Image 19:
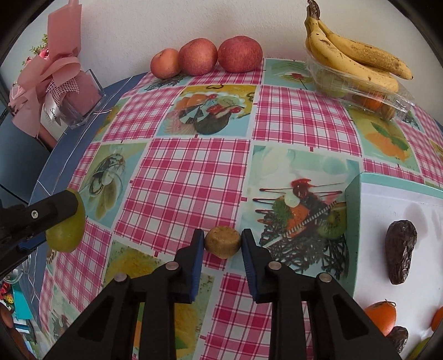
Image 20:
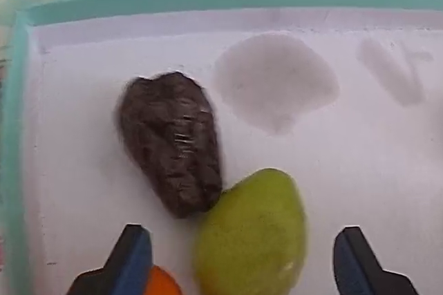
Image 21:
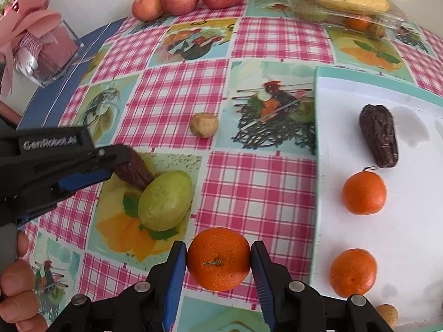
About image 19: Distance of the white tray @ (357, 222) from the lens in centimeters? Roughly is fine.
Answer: Its depth is about 9 cm.
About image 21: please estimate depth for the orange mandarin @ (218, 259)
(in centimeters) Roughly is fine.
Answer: Approximately 11 cm.
